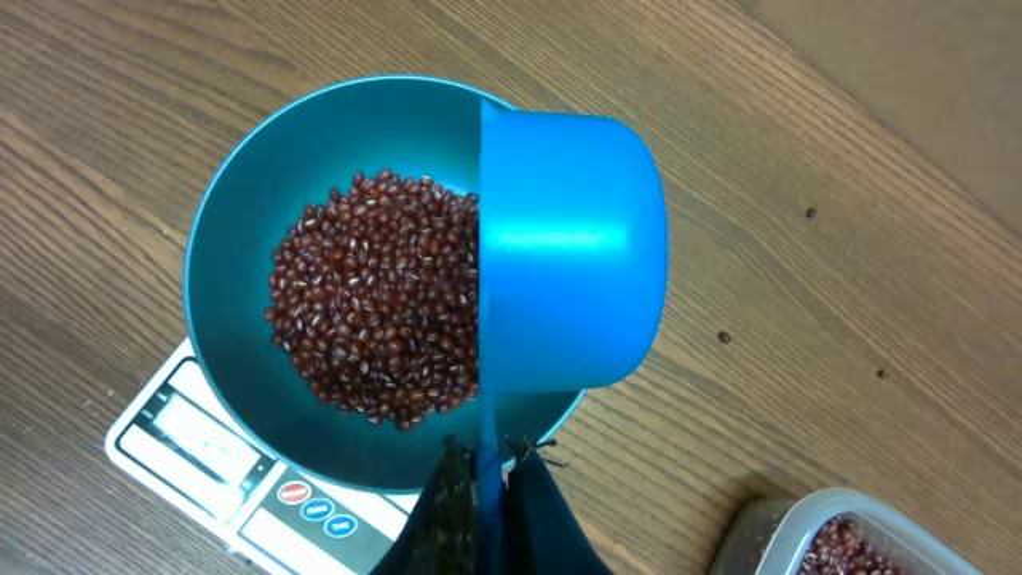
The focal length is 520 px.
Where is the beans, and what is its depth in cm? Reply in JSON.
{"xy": [376, 304], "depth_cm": 24.3}
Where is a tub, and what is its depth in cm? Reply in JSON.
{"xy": [751, 535], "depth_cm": 28.6}
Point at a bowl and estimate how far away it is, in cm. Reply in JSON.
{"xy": [232, 224], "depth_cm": 21.2}
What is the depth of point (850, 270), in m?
0.37
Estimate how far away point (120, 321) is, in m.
0.27
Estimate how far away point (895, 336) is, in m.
0.37
